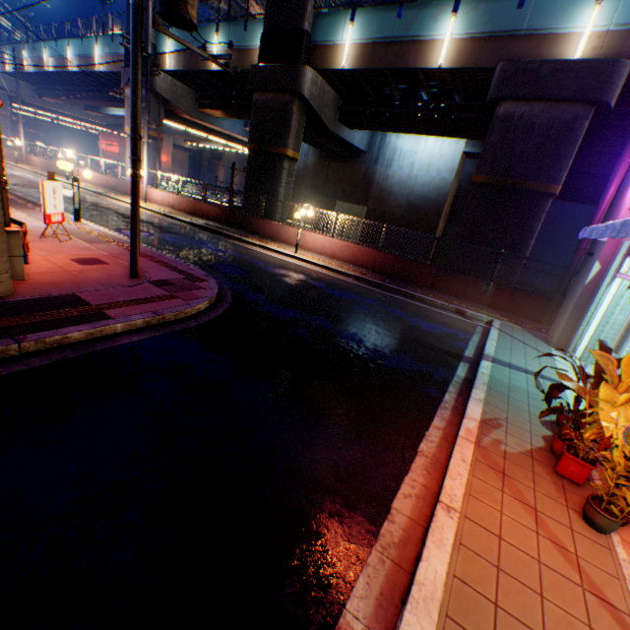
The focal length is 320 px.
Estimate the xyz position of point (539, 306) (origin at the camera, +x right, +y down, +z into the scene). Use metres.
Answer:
(8.72, -0.32, 12.21)

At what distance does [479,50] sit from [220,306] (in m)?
15.6

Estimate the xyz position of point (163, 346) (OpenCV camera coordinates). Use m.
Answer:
(-2.66, 0.55, 5.54)

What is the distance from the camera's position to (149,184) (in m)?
26.4

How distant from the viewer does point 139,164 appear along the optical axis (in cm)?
696

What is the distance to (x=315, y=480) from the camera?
3523 millimetres

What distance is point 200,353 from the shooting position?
554 centimetres

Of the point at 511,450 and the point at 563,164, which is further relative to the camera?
the point at 563,164

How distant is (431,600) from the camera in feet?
8.00

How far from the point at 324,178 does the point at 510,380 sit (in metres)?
25.4

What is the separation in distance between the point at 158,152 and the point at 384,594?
31041 mm

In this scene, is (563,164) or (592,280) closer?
(592,280)

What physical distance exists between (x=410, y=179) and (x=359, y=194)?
4298mm

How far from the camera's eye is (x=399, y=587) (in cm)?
266

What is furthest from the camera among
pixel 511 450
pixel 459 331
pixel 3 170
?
pixel 459 331

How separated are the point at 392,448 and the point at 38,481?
3.85 meters

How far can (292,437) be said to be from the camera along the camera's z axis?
4.08 meters

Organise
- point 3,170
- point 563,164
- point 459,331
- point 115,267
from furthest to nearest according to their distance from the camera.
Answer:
point 563,164 → point 459,331 → point 115,267 → point 3,170

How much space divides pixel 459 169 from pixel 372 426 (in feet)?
80.1

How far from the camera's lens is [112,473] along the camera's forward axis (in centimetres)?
311

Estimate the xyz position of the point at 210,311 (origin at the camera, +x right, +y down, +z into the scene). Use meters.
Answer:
(-2.44, -0.08, 7.33)

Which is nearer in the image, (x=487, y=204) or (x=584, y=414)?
(x=584, y=414)

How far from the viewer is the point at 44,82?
3838 cm
